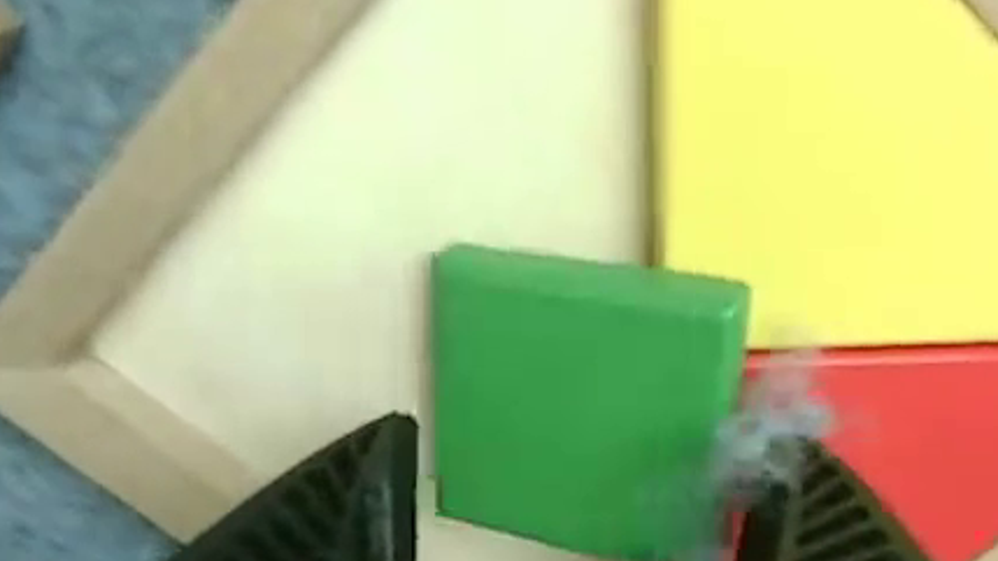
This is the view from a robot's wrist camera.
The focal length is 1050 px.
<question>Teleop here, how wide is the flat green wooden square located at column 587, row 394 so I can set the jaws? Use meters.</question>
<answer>0.036 m.</answer>
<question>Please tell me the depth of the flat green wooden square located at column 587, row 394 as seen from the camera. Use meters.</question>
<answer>0.119 m.</answer>
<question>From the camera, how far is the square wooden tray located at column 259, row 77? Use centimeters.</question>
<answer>11.4 cm.</answer>
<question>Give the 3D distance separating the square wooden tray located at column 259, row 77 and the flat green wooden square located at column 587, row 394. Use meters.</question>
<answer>0.051 m.</answer>
